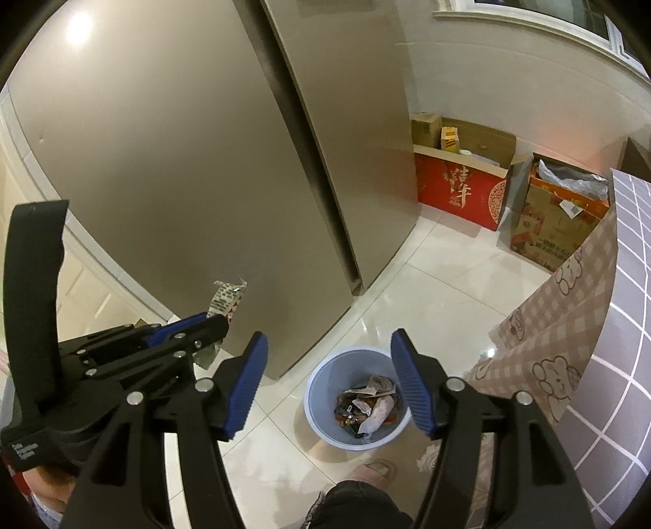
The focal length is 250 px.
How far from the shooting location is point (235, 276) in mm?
497

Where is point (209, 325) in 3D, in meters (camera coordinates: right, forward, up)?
(-0.074, 0.146, -0.034)

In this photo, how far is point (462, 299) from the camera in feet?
2.735

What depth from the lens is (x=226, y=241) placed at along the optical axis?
444 millimetres

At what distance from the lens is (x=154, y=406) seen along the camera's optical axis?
0.205 ft

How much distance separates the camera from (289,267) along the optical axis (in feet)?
1.988

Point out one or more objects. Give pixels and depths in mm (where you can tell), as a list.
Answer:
- checked cloth (570, 325)
- red box (459, 191): 965 mm
- cardboard box (558, 227)
- tall brown fridge (203, 162): 342 mm
- bin (315, 383): 566 mm

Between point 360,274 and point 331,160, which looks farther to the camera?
point 360,274

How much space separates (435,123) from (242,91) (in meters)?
0.878

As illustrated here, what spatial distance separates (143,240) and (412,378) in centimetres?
40.9

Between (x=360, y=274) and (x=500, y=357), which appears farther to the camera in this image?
(x=360, y=274)

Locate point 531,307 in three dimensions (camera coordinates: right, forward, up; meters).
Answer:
(0.306, 0.277, -0.052)

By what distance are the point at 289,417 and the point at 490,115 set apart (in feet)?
4.755

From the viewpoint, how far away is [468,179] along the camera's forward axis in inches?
34.87

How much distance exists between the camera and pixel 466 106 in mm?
805

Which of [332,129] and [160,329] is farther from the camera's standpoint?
[332,129]

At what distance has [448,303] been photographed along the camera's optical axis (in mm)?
845

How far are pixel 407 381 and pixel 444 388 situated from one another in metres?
0.023
